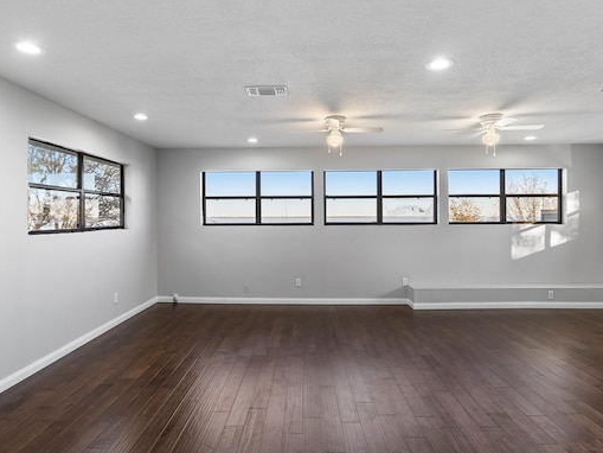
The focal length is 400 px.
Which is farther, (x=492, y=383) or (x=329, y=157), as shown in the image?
(x=329, y=157)

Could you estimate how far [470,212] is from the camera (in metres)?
6.46

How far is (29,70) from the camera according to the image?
304 cm

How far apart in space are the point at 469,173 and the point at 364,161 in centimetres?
175

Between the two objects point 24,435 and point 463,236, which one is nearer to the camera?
point 24,435

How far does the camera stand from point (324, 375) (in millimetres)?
3500

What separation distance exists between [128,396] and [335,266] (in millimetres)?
3895

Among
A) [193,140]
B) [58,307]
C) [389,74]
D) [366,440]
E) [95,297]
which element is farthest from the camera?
[193,140]

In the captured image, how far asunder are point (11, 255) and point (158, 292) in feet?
11.0

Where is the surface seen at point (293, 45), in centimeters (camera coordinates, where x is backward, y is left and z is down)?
(-258, 5, -118)

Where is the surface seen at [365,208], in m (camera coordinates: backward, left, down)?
(-6.50, -1.05, -0.30)

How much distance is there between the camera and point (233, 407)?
2.91 m

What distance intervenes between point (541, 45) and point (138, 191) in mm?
5195

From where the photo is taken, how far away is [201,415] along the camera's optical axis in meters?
2.79

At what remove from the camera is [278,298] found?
6.46 metres

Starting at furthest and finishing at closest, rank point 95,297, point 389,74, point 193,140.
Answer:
point 193,140, point 95,297, point 389,74

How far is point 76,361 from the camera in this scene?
387 cm

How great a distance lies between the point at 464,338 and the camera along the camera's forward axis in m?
4.56

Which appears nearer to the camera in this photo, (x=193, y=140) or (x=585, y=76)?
(x=585, y=76)

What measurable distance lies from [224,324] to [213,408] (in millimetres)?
2349

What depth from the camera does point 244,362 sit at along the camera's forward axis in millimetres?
3840

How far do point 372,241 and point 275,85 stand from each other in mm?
3627

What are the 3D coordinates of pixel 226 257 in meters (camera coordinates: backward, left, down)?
(-6.46, 1.22, 0.51)
